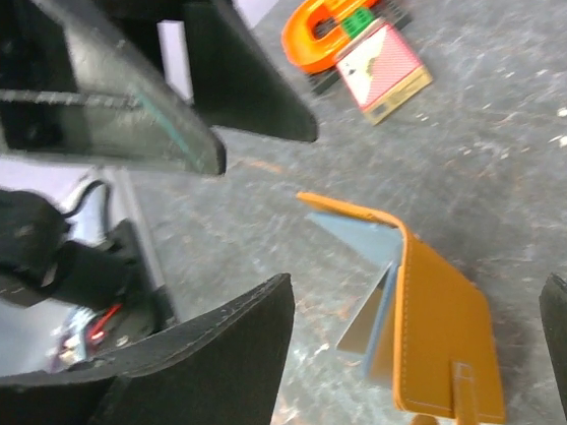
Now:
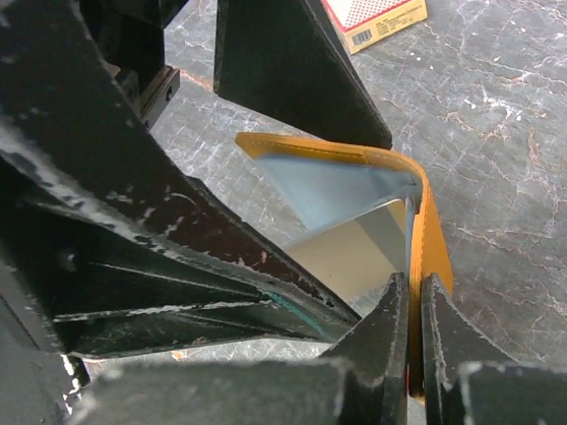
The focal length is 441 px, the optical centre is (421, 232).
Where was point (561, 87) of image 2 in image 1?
[541, 121]
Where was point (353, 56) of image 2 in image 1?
[374, 127]
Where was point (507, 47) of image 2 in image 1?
[496, 93]
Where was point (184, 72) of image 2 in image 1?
[260, 163]
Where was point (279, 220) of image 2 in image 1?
[323, 269]
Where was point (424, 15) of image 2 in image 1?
[428, 80]
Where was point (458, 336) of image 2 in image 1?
on the gripper
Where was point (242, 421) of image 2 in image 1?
on the gripper
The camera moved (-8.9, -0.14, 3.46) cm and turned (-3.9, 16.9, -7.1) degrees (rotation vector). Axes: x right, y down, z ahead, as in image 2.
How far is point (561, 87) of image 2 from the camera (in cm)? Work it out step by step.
Same point in image 1: (541, 121)
Lens distortion: small
Without the rotation = (541, 121) rotated by (3.9, -16.9, 7.1) degrees = (424, 101)
Parallax in x = 424 - 561 = -137 px
Pixels from centre = 424 - 421 = 3 px
Depth = (focal length · move right - pixels from centre · move ahead) / parallax = (441 · (-8.9) - 3 · 3.46) / (-137) = (-3924.9 - 10.38) / (-137) = -3935.28 / (-137) = 28.7 cm
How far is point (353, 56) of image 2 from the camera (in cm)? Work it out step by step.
Same point in image 1: (374, 127)
Lens distortion: small
Without the rotation = (374, 127) rotated by (3.9, -16.9, 7.1) degrees = (249, 71)
Parallax in x = 249 - 353 = -104 px
Pixels from centre = 249 - 421 = -172 px
Depth = (focal length · move right - pixels from centre · move ahead) / parallax = (441 · (-8.9) - (-172) · 3.46) / (-104) = (-3924.9 - (-595.12)) / (-104) = -3329.78 / (-104) = 32.0 cm
